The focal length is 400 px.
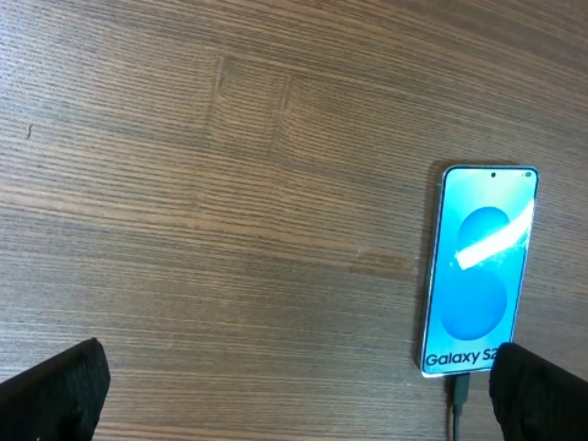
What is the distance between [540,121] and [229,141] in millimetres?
200

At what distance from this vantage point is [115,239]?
0.712ft

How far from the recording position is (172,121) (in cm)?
21.0

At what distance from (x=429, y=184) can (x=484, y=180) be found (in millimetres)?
34

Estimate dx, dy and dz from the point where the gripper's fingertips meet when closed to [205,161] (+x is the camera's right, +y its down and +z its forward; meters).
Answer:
(-0.050, -0.066, 0.122)

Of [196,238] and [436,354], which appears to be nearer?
[196,238]

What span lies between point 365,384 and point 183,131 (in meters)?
0.20

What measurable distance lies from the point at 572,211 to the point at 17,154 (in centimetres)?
34.4

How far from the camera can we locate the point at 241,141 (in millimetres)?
219

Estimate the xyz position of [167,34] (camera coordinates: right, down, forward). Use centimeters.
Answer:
(-6.3, -9.3, 20.0)

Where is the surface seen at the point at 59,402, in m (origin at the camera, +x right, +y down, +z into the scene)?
(-0.046, 0.035, 0.078)

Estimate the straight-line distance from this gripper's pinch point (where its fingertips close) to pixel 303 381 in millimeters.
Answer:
180

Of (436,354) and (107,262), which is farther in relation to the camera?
(436,354)

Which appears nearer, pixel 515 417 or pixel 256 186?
pixel 515 417

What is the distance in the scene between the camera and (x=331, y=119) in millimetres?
226

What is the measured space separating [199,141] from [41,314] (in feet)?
0.42

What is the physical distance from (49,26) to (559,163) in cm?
30.9

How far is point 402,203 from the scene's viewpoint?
246mm

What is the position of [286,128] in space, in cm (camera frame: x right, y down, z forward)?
(-0.4, -5.2, 22.2)

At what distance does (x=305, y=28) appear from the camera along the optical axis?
0.697 feet

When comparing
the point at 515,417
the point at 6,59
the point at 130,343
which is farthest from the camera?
the point at 130,343

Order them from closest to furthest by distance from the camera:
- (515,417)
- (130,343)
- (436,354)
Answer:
(515,417) < (130,343) < (436,354)

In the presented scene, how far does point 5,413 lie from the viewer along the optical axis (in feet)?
0.21

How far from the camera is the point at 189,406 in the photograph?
24.8 cm

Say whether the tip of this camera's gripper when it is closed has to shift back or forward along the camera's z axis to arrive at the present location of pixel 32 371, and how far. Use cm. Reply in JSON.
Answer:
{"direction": "back", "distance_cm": 2.0}

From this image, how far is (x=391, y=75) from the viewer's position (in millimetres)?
227

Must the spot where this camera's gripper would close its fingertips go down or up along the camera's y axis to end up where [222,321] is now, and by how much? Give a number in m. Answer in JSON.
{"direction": "down", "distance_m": 0.027}
